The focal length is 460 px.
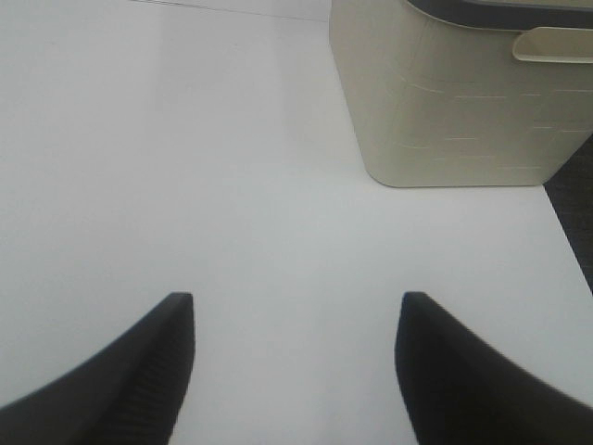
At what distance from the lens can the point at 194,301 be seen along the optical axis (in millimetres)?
378

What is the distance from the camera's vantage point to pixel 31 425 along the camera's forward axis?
6.2 cm

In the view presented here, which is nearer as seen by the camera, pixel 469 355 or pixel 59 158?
pixel 469 355

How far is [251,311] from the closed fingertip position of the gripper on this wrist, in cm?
26.5

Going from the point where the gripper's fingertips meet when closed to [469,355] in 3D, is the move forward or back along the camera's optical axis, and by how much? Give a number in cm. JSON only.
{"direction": "back", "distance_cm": 3.6}

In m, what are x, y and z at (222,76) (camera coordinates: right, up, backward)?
(-0.090, 0.159, -0.569)

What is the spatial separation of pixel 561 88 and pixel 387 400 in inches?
11.21

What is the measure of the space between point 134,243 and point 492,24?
33.1 centimetres

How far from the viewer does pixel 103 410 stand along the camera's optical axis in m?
0.066

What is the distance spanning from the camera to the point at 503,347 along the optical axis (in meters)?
0.377

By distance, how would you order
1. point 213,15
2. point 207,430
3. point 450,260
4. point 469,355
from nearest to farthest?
point 469,355
point 207,430
point 450,260
point 213,15

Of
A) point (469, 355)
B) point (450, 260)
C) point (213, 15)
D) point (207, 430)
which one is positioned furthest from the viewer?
point (213, 15)

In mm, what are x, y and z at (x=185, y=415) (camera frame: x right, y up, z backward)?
(-77, -145, -323)

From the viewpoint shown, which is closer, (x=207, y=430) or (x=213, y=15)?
(x=207, y=430)

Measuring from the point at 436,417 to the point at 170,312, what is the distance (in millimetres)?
59

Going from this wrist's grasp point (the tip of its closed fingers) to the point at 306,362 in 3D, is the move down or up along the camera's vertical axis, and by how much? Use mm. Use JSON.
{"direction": "down", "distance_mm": 88}

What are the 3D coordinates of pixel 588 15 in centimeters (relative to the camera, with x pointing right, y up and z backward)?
(20.5, 13.4, -32.7)

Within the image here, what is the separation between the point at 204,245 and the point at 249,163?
0.110m

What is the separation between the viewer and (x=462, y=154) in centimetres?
44.2

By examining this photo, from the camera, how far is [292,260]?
1.349 ft

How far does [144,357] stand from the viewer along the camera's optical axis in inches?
3.27

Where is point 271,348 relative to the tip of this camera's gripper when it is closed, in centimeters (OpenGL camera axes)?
(-1.9, -7.8, -23.9)

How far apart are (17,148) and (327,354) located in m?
0.362

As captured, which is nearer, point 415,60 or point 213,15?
point 415,60

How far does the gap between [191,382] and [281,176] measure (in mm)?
217

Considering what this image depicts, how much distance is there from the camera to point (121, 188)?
445 millimetres

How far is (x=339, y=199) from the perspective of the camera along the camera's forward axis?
461mm
